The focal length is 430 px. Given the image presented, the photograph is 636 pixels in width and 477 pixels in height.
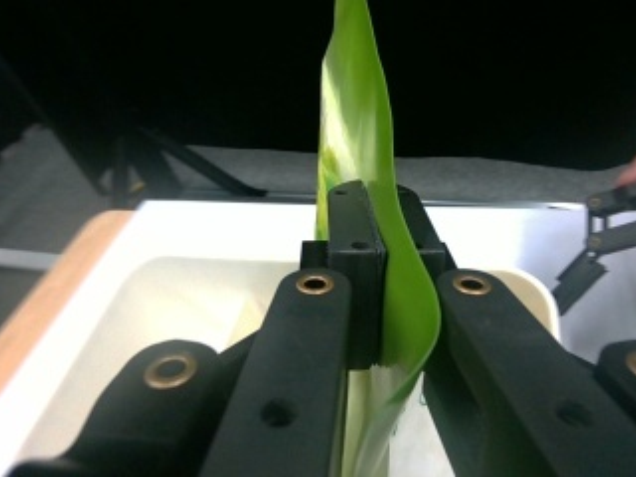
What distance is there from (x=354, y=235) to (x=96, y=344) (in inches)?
8.21

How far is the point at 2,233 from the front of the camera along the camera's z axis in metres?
1.672

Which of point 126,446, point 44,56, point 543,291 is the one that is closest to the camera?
point 126,446

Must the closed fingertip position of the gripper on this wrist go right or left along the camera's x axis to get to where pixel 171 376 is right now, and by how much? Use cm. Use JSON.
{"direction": "left", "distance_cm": 3.1}

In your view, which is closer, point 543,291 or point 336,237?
point 336,237

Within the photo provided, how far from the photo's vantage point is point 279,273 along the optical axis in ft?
0.813

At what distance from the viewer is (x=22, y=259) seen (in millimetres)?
1500

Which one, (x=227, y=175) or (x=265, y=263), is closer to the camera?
(x=265, y=263)

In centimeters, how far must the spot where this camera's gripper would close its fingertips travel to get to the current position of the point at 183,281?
19.9

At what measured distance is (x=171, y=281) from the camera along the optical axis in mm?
278

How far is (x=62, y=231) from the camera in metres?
1.594

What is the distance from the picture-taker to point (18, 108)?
2082 millimetres

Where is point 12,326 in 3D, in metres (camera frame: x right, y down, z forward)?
(-0.284, 0.082, 0.416)

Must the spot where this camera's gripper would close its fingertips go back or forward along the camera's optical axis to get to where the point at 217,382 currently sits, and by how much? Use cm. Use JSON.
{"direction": "back", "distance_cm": 4.6}

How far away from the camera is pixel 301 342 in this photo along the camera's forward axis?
0.064 metres

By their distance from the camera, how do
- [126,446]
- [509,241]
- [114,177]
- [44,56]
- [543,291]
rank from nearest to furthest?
[126,446] → [543,291] → [509,241] → [44,56] → [114,177]

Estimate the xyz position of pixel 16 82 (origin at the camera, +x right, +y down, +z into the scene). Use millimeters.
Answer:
(-761, -396, 1129)

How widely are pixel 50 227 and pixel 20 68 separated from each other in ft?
2.269

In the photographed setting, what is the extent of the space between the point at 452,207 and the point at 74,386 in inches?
11.65

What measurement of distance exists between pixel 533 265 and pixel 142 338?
0.273m

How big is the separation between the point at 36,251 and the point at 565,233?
1.692 metres

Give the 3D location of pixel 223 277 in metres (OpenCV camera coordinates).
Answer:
(-0.057, 0.024, 0.266)

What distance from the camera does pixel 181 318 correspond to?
0.968 feet

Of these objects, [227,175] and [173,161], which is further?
[173,161]

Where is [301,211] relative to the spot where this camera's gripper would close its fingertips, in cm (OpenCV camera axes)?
(-2.6, -2.1, 29.8)

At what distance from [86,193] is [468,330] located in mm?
1924

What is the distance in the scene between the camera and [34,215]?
5.603 ft
